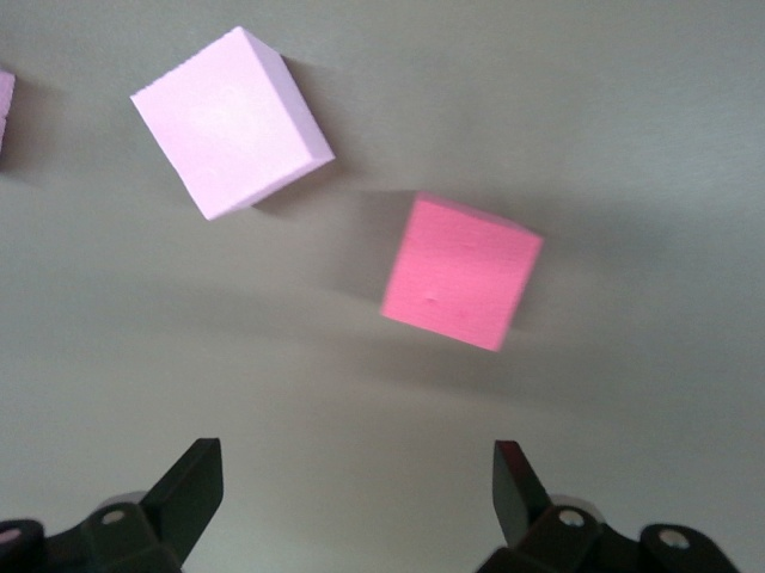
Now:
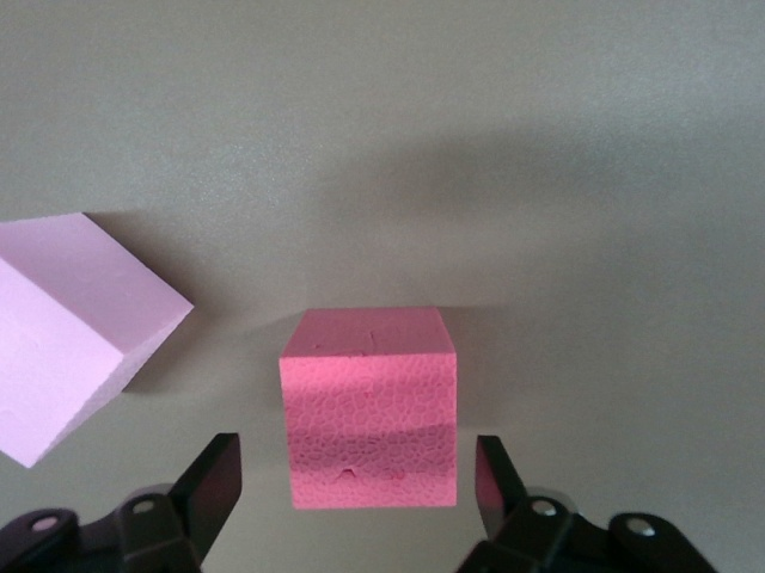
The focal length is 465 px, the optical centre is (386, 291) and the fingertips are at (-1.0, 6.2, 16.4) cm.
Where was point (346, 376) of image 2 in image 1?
[459, 229]
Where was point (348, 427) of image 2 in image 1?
[446, 267]
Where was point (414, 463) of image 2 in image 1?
[479, 310]
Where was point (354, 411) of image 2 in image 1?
[455, 256]
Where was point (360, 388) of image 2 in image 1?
[466, 241]
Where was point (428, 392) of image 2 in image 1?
[513, 260]
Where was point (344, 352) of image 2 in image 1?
[462, 213]
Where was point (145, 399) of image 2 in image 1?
[267, 218]
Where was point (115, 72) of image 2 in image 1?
out of view
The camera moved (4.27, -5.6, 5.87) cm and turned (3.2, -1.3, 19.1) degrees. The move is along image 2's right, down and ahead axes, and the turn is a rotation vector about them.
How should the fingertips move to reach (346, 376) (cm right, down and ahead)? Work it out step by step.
Match in image 1: (459, 229)
Lens distortion: small
Corrected for the turn = (459, 229) rotated by (-3.2, 1.3, -19.1) degrees = (449, 233)
Parallax in y = 233 - 376 = -143 px
Pixels from centre = 233 - 291 = -58 px
Depth = (focal length * move down - pixels from centre * move ahead) / parallax = (465 * (-5.6) - (-58) * 5.87) / (-143) = (-2604 - (-340.46)) / (-143) = -2263.54 / (-143) = 15.8 cm
Right of the camera = (x - centre x) * depth / focal length = (346 - 386) * 15.8 / 465 = -1.4 cm
Down from the camera = (y - centre y) * depth / focal length = (376 - 291) * 15.8 / 465 = 2.9 cm
From the fingertips = (right, down, depth) - fingertips = (-1.4, 2.9, 15.8) - (-1.0, 6.2, 16.4) = (-0.4, -3.3, -0.6) cm
If I closed now, would that point be between the fingertips? no
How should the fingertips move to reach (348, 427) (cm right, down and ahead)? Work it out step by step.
Match in image 1: (446, 267)
Lens distortion: small
Corrected for the turn = (446, 267) rotated by (-3.2, 1.3, -19.1) degrees = (450, 272)
Parallax in y = 272 - 427 = -155 px
Pixels from centre = 272 - 291 = -19 px
Depth = (focal length * move down - pixels from centre * move ahead) / parallax = (465 * (-5.6) - (-19) * 5.87) / (-155) = (-2604 - (-111.53)) / (-155) = -2492.47 / (-155) = 16.1 cm
Right of the camera = (x - centre x) * depth / focal length = (348 - 386) * 16.1 / 465 = -1.3 cm
Down from the camera = (y - centre y) * depth / focal length = (427 - 291) * 16.1 / 465 = 4.7 cm
From the fingertips = (right, down, depth) - fingertips = (-1.3, 4.7, 16.1) - (-1.0, 6.2, 16.4) = (-0.3, -1.5, -0.3) cm
If I closed now, would that point be between the fingertips? maybe
